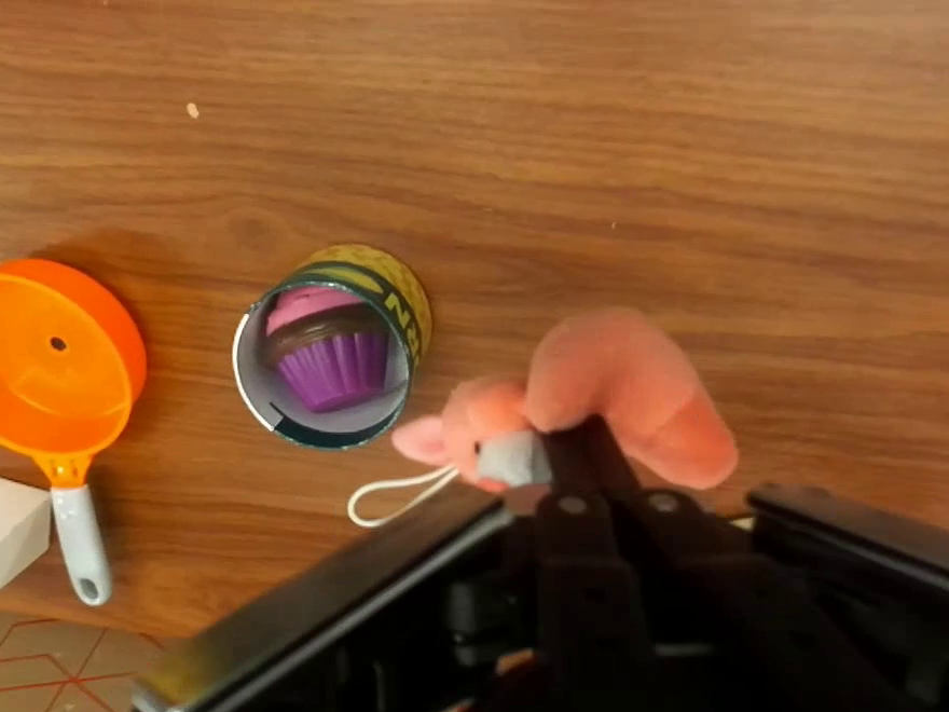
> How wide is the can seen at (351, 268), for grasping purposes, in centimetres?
The estimated width of the can seen at (351, 268) is 6.3 cm.
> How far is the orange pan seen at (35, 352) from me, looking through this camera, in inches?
The estimated depth of the orange pan seen at (35, 352) from the camera is 13.8 in.
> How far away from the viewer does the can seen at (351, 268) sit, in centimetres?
The distance from the camera to the can seen at (351, 268) is 28.4 cm.
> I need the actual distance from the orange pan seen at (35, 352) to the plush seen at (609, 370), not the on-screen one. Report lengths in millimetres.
The estimated distance from the plush seen at (609, 370) to the orange pan seen at (35, 352) is 283 mm.
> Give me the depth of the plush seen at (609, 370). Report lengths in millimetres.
From the viewpoint of this photo, the plush seen at (609, 370) is 167 mm away.
